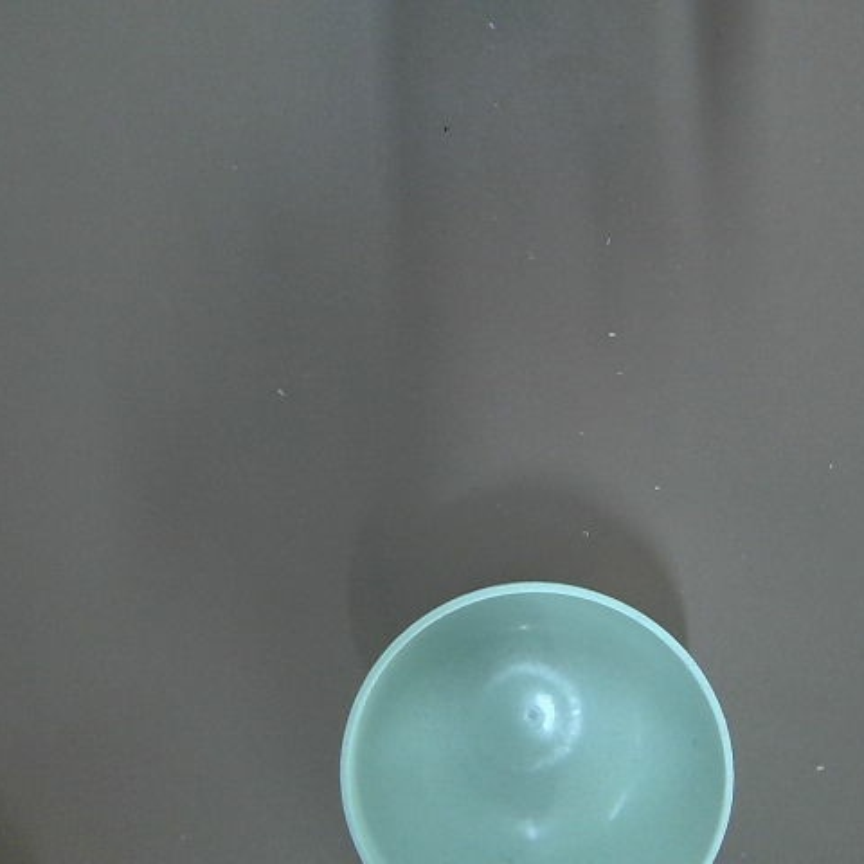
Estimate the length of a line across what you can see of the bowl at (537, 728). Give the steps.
Physical size ≈ 13.0 cm
Edge pixels: (348, 723), (724, 723)
Apparent size = 724 - 348 = 376 px
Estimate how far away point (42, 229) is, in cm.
33.7
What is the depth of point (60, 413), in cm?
34.1
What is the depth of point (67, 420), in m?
0.341
